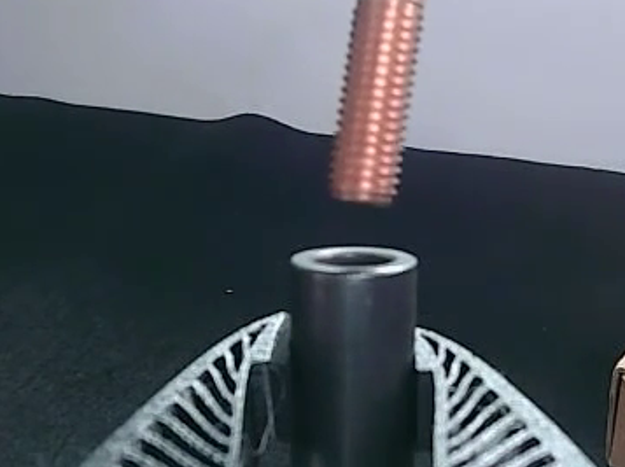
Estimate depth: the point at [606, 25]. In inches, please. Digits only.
15.9
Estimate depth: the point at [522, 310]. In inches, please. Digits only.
13.4
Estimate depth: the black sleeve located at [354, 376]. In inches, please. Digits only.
4.6
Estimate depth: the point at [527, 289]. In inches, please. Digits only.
13.9
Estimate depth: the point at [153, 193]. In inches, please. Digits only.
18.8
